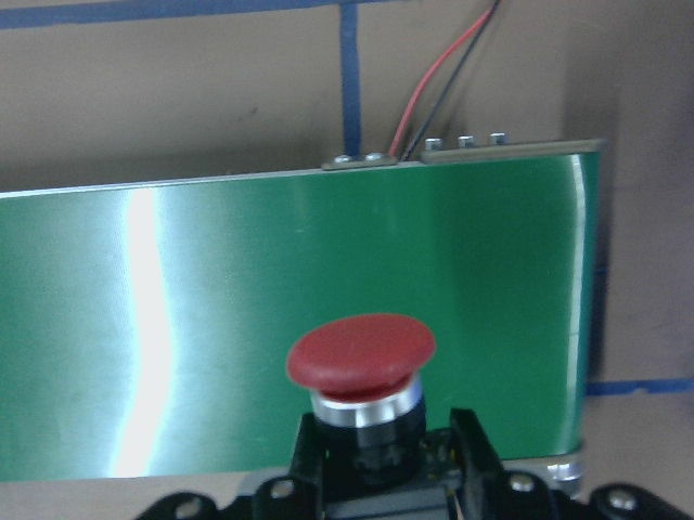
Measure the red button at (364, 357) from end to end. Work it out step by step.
True size ≈ 4.3 cm
Endpoints: (287, 363), (432, 353)
Size in the image = √((432 - 287)² + (363 - 353)²) = 145 px
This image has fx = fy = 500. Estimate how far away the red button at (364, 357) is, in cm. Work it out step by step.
Depth = focal length × true size / size in the image = 500 × 4.3 / 145 = 14.8 cm
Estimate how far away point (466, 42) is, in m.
0.276
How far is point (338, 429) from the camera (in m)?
0.138
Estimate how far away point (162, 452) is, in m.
0.260
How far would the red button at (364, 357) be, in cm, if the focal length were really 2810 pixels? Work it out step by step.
Depth = focal length × true size / size in the image = 2810 × 4.3 / 145 = 83.3 cm
